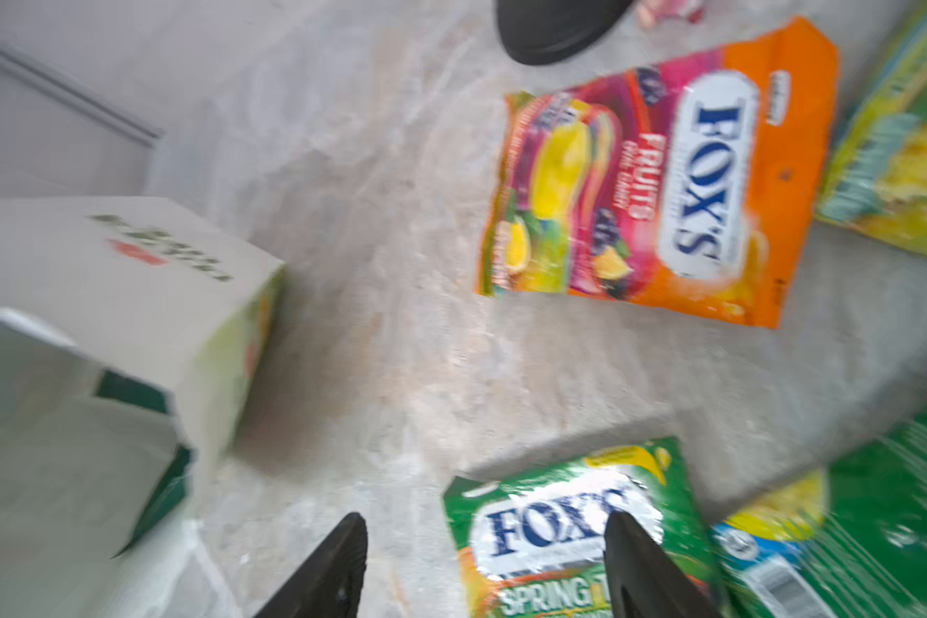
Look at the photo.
Q: Turn this picture through a full turn: is the Spring Tea packet at (885, 162) then on the left or right of it?
A: right
Q: If the Spring Tea packet at (885, 162) had to be moved to sit on the centre marker, should it go left or right?
A: left
